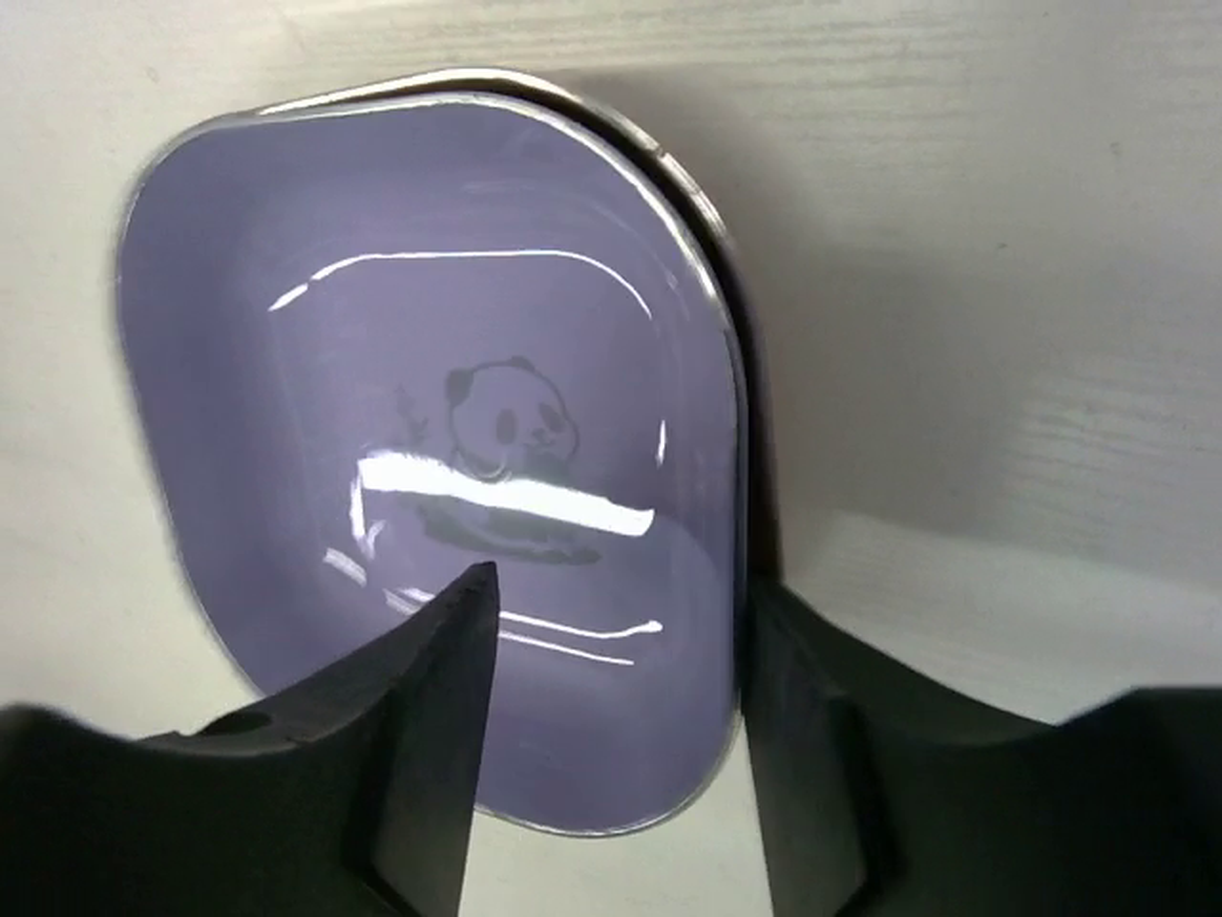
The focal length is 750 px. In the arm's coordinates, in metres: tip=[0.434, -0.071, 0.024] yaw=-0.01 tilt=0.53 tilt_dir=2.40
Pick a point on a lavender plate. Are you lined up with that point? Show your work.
Lavender plate: pixel (430, 344)
Where the gripper would land: (655, 517)
Offset right in the picture ≈ -0.055 m
Offset up in the picture ≈ 0.033 m
Picture right, in the arm's axes = (cos(yaw), sin(yaw)) = (cos(-0.01), sin(-0.01)) = (1.000, -0.010)
Picture up, in the arm's axes = (-sin(yaw), cos(yaw)) = (0.010, 1.000)
Move = offset right × picture right + offset up × picture up = -0.055 × (1.000, -0.010) + 0.033 × (0.010, 1.000) = (-0.055, 0.034) m
Target = tip + move = (0.434, -0.071) + (-0.055, 0.034) = (0.379, -0.037) m
Distance to move = √((-0.055)² + 0.034²) = 0.065 m
Lined up (within 0.02 m)? 0.065 ≥ 0.02, so no
